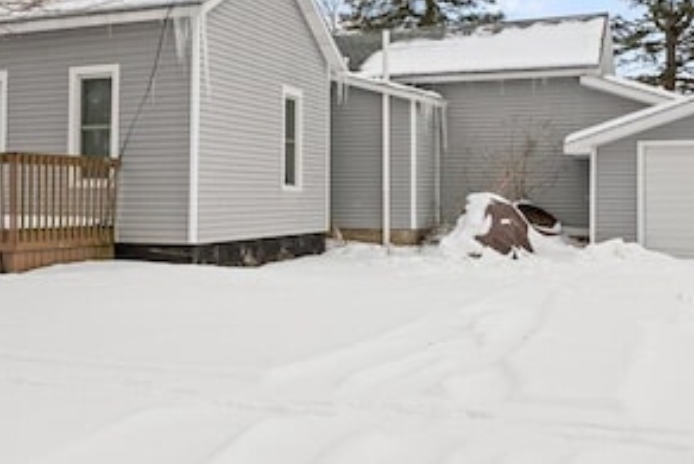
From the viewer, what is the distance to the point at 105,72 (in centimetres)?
1152

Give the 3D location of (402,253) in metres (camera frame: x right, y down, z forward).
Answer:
(0.90, 0.34, 14.95)

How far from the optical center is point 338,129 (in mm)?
16662

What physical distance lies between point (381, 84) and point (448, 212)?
3.82m

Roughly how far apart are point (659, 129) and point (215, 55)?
8.03 meters

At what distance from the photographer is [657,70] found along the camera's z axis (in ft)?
99.2

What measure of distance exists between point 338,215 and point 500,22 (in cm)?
673

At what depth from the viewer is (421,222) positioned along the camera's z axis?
17.3m

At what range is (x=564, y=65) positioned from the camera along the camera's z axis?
17427mm

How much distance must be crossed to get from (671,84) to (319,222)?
18.6 m

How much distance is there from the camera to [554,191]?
17.8m

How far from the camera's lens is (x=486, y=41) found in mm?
19461

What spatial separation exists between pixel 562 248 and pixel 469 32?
6.64 meters

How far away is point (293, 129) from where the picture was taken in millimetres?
14346

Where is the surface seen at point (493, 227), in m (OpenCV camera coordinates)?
(2.27, -0.09, 14.32)

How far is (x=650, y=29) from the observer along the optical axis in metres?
29.9

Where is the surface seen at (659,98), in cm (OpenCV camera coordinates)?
(581, -252, 1726)

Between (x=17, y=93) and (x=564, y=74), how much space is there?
10425 millimetres
